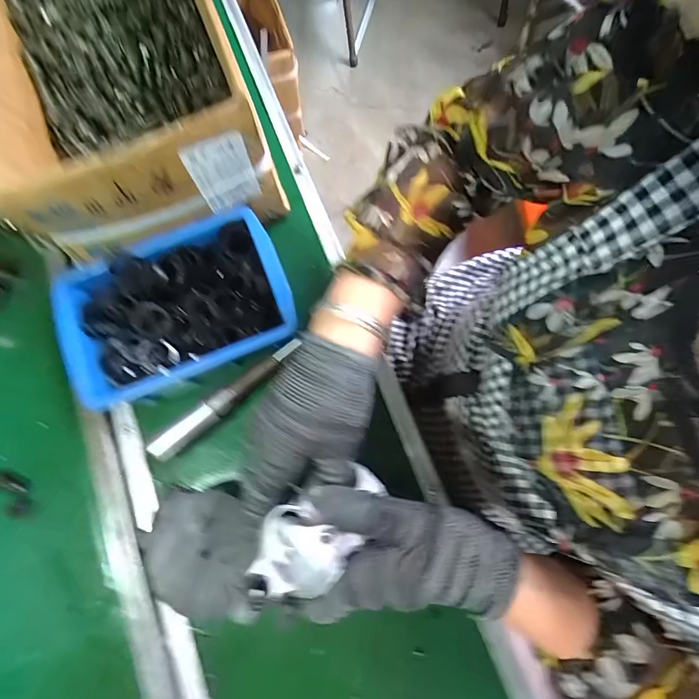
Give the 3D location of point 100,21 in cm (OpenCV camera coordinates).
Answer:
(-27.9, -36.9, 42.6)

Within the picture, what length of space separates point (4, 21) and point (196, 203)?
33.0cm

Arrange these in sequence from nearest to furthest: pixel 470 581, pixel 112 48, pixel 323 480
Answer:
pixel 470 581 < pixel 323 480 < pixel 112 48

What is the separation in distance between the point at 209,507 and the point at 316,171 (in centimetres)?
121.4

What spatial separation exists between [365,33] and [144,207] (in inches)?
66.29

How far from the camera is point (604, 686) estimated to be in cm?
21.3

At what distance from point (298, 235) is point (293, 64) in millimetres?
643

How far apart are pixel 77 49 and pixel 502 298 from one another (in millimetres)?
529

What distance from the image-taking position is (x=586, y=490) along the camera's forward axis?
0.700 feet

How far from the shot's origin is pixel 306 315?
0.389 m

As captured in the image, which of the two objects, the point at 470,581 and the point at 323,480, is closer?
the point at 470,581

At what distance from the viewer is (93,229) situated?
33.7 cm

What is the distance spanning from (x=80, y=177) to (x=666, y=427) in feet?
1.353

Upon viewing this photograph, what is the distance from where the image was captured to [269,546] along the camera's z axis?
243 mm

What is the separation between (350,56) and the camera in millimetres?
1320

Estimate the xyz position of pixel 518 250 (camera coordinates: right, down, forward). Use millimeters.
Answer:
(215, -126, 482)

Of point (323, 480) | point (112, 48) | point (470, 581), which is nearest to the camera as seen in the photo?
point (470, 581)

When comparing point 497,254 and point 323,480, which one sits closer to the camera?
point 323,480

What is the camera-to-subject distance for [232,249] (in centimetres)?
38.2

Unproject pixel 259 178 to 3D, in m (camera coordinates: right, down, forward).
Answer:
(-0.085, -0.161, 0.358)

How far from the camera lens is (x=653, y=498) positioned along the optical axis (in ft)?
0.621

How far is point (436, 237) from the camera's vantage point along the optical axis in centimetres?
27.4

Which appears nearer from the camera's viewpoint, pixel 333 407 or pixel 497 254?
pixel 333 407
